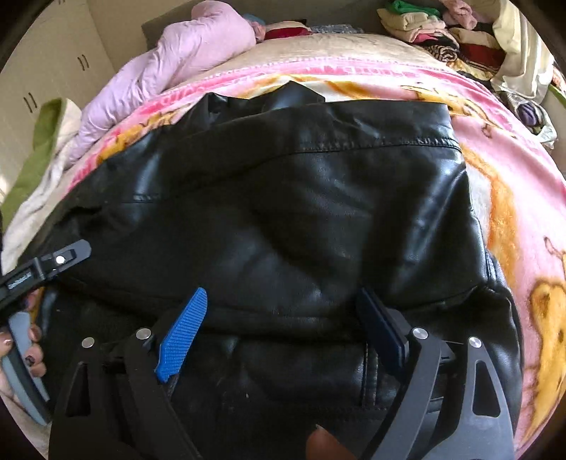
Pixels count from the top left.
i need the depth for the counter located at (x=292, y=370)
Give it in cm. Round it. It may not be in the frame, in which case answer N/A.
N/A

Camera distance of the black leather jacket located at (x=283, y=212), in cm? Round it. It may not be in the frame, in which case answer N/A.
13 cm, roughly.

